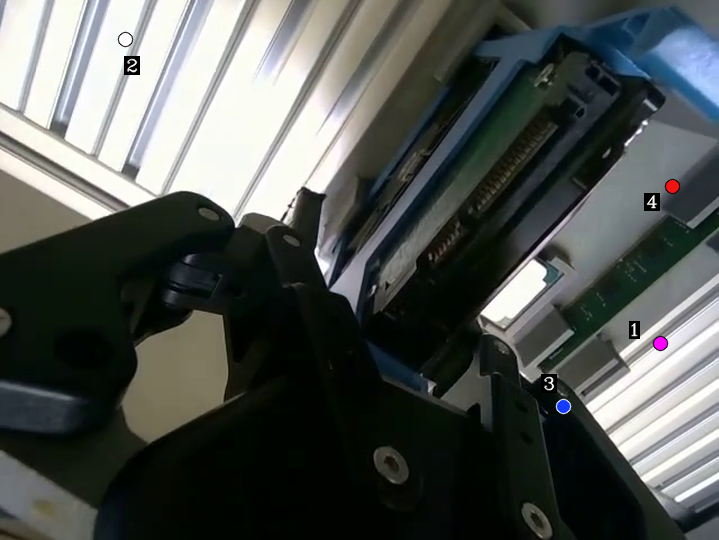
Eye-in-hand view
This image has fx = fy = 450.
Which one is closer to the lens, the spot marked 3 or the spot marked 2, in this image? the spot marked 3
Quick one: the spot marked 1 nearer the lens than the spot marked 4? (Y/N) N
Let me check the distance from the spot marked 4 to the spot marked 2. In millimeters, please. ~278 millimetres
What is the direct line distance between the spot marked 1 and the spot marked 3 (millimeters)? ~223 millimetres
